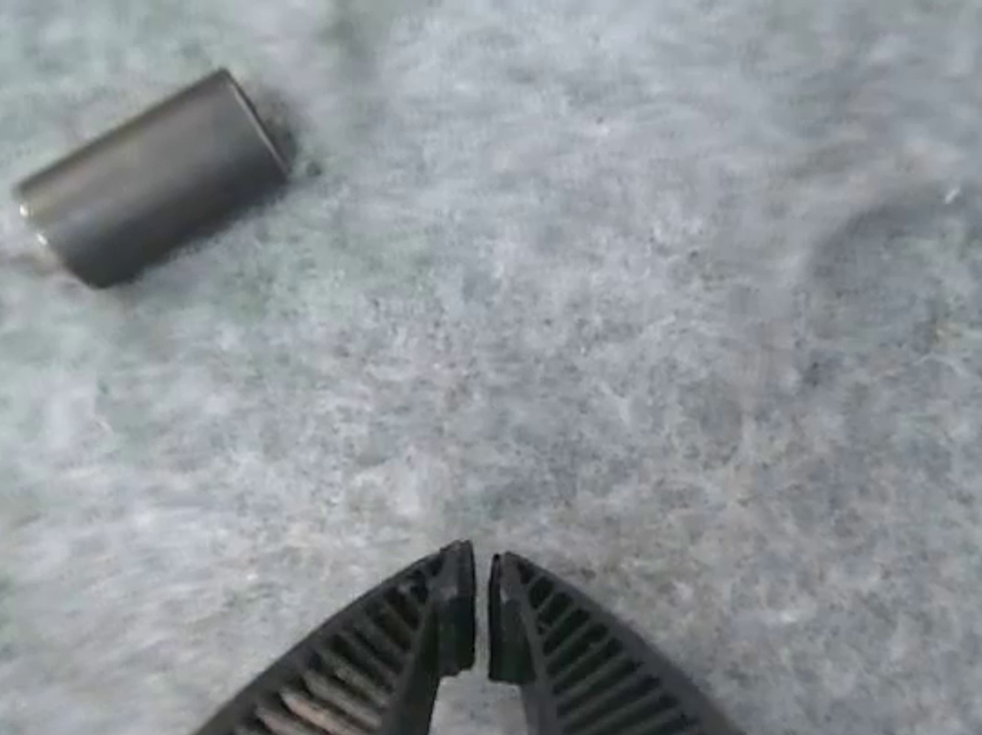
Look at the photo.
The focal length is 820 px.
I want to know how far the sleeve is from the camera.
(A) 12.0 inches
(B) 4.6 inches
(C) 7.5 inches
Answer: B
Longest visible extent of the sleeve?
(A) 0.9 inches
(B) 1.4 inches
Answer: B
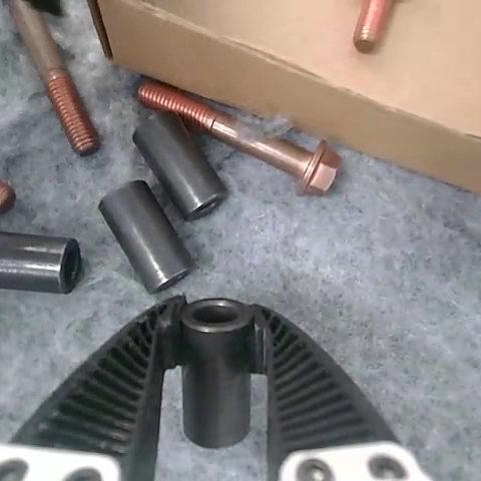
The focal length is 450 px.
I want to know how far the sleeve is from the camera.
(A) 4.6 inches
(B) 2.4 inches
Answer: A
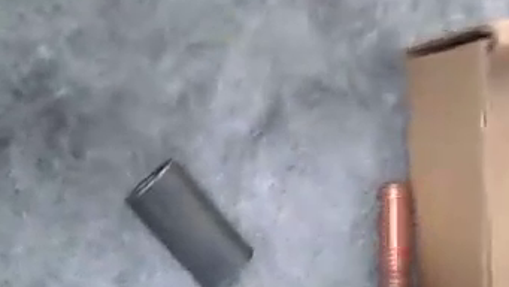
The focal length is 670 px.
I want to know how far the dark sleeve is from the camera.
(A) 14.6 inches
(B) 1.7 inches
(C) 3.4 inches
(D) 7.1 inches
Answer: D
